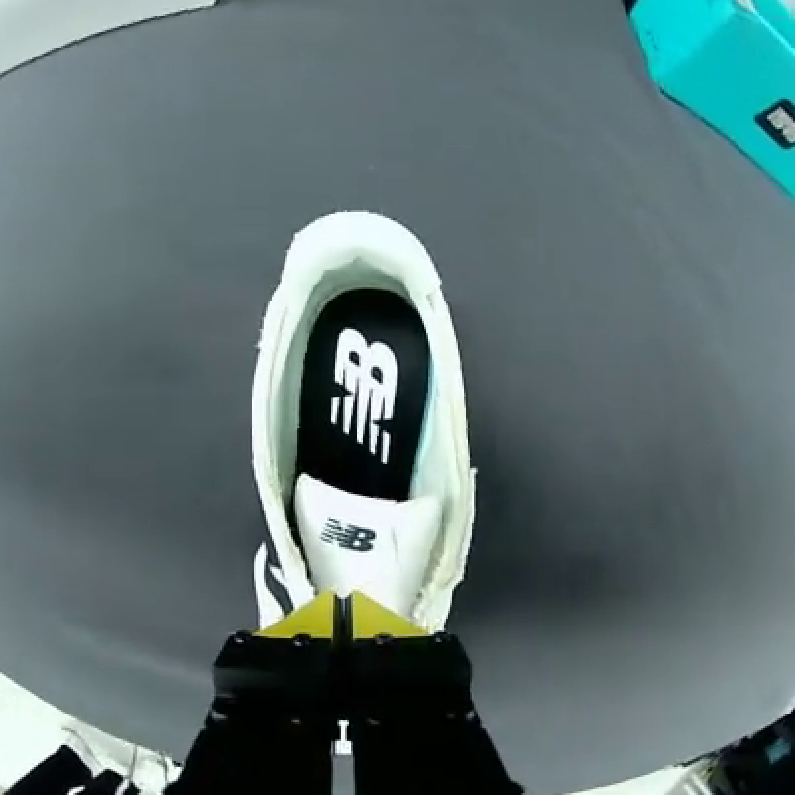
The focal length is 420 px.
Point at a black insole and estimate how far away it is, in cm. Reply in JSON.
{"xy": [365, 369], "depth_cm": 18.4}
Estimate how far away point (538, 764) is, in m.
0.268
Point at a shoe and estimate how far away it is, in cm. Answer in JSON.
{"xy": [361, 439], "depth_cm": 19.2}
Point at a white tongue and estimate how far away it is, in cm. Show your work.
Position in the image: (369, 546)
Endpoints: (301, 536), (428, 557)
Apparent size = √((428 − 301)² + (557 − 536)²) = 129 px
Real size ≈ 4.4 cm
Distance = focal length × real size / apparent size = 420 × 4.4 / 129 = 14.3 cm
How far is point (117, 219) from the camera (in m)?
0.223
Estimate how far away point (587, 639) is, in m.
0.249
